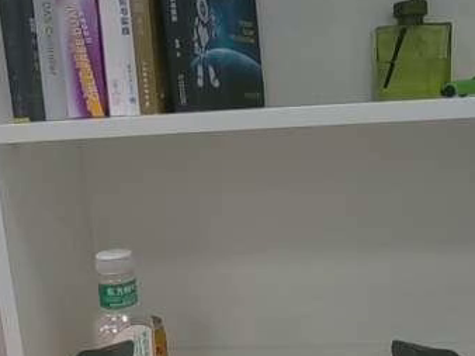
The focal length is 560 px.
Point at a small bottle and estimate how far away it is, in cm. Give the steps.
Position in the image: (118, 294)
Edge pixels: (100, 299), (136, 295)
Apparent size = sqrt((136 - 100)**2 + (299 - 295)**2) = 36 px
Physical size ~ 3.6 cm
Depth = focal length * physical size / apparent size = 560 * 3.6 / 36 = 56.0 cm
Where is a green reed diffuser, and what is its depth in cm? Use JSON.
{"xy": [412, 48], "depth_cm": 64.0}
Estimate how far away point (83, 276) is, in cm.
71.9
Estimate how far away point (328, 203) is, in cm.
72.3
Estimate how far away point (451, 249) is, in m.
0.723
